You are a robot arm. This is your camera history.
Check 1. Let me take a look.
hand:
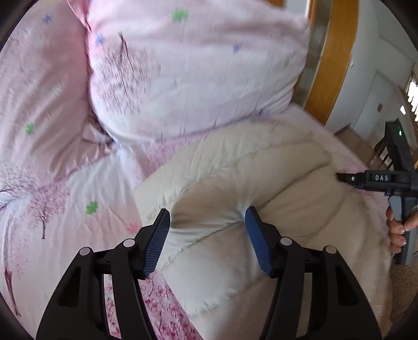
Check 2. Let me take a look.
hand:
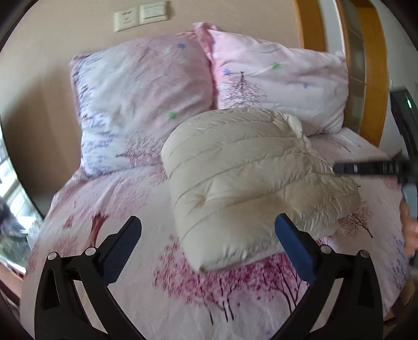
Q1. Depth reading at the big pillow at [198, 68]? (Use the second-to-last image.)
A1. Approximately 24 centimetres.

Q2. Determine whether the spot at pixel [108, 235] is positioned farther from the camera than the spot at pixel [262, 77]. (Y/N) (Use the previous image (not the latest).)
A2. N.

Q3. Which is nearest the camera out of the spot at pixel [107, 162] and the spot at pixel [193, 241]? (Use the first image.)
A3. The spot at pixel [193, 241].

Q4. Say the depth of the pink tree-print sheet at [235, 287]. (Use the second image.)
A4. Approximately 16 centimetres.

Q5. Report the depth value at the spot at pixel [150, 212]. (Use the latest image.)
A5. Approximately 28 centimetres.

